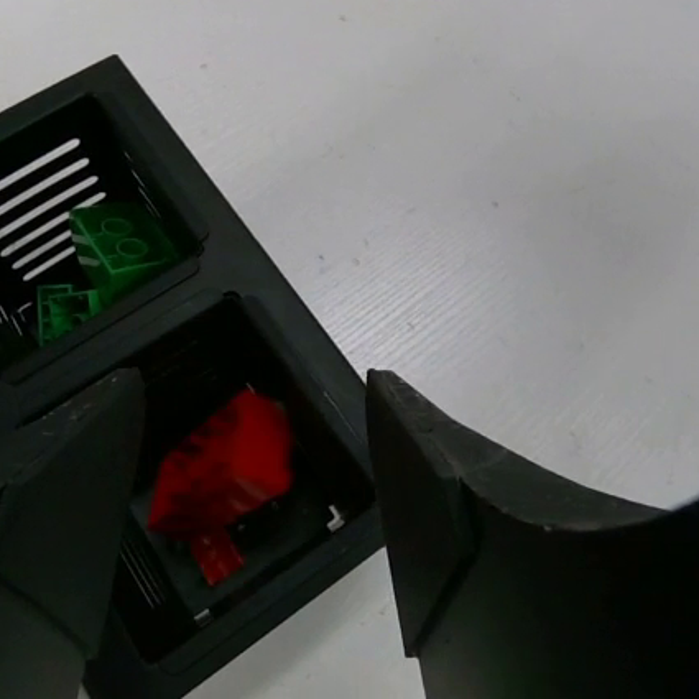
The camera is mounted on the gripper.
How far is the green lego at <125, 247> displaced sideways from the gripper fingers? No need to be exact.
Looks like 6 cm to the left.
How far does the arm still need to advance before the fingertips are even with the green lego at <125, 247>? No need to be exact.
The green lego at <125, 247>: 11 cm.
The distance from the gripper fingertips to the black container at <216, 328> is what? No need to be exact.
Approximately 6 cm.
